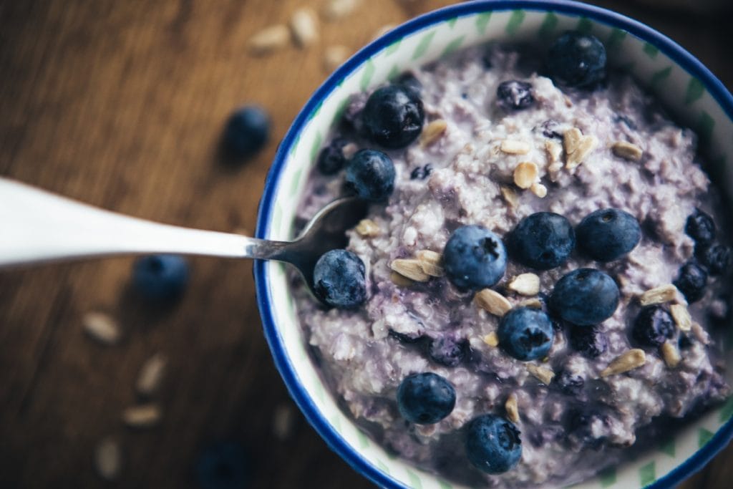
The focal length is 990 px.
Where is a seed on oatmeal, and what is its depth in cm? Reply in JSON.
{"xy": [625, 362], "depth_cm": 21.3}
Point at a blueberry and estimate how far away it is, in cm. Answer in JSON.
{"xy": [585, 297], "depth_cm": 20.6}
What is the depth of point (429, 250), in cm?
21.5
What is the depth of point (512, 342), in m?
0.207
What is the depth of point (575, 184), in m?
0.218
